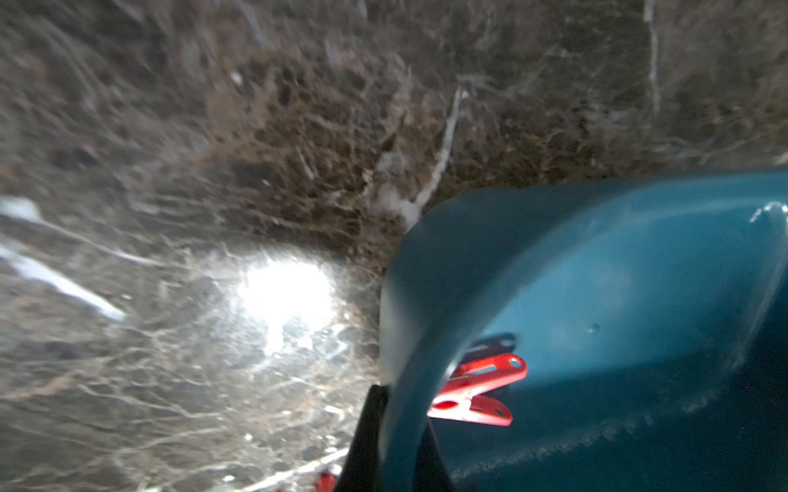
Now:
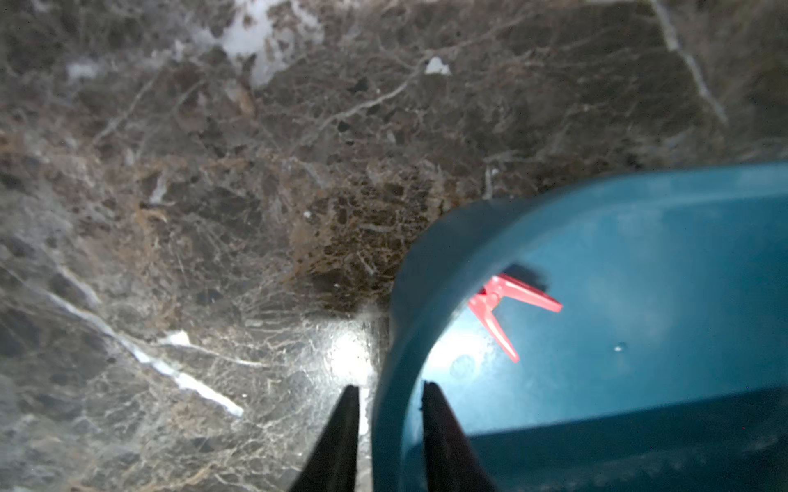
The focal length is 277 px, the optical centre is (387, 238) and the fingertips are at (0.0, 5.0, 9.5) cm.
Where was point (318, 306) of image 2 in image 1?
[238, 203]
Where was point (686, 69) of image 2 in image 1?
[649, 47]
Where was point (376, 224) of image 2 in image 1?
[326, 118]
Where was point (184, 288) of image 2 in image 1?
[30, 137]
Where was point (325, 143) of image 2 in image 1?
out of view
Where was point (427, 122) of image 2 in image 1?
[408, 5]
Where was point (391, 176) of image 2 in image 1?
[354, 61]
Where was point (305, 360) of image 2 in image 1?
[215, 265]
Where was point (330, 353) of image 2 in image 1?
[248, 262]
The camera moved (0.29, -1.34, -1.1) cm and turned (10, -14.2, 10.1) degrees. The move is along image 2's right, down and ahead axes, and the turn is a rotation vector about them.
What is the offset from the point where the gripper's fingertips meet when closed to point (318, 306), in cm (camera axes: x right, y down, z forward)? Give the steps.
Same point in image 1: (238, 203)
Lens distortion: small, but non-square pixels can throw off triangulation
Estimated depth ≈ 11.6 cm
Right of the camera = (x - centre x) * depth / focal length = (318 - 387) * 11.6 / 277 = -2.9 cm
Down from the camera = (y - centre y) * depth / focal length = (306 - 238) * 11.6 / 277 = 2.8 cm
Offset = (right, down, depth) - fingertips = (-2.9, 2.8, 11.6) - (0.0, 5.0, 9.5) = (-2.9, -2.2, 2.1) cm
If I closed now, would that point be between the fingertips? no
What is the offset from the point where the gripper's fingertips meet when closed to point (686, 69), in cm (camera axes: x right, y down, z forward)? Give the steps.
Same point in image 1: (649, 47)
Lens distortion: small
Corrected for the turn = (649, 47) rotated by (-10, 14.2, -10.1) degrees = (722, 15)
Disparity in y = 15 - 69 = -54 px
Pixels from centre = 15 - 238 = -223 px
Depth = (focal length * move down - pixels from centre * move ahead) / disparity = (277 * (-1.34) - (-223) * (-1.1)) / (-54) = (-371.18 - 245.3) / (-54) = -616.48 / (-54) = 11.4 cm
Right of the camera ≈ 12.4 cm
Down from the camera ≈ -6.5 cm
Offset = (right, down, depth) - fingertips = (12.4, -6.5, 11.4) - (0.0, 5.0, 9.5) = (12.4, -11.5, 1.9) cm
If I closed now, would that point be between the fingertips? no
